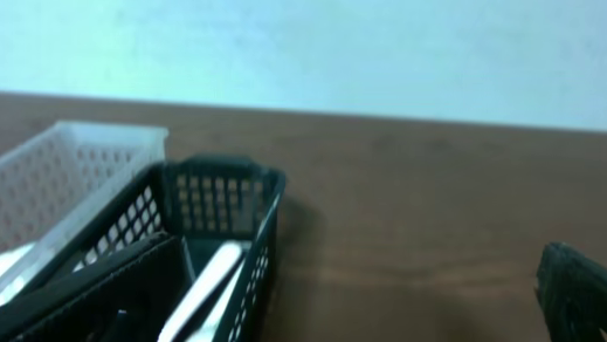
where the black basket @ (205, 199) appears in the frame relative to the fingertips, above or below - above
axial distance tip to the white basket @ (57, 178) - 25.3 cm
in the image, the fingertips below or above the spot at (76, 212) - below
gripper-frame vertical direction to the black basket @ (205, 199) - down
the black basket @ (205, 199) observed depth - 35.6 cm
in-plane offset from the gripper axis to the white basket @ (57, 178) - left: 30.6 cm, then down: 13.3 cm
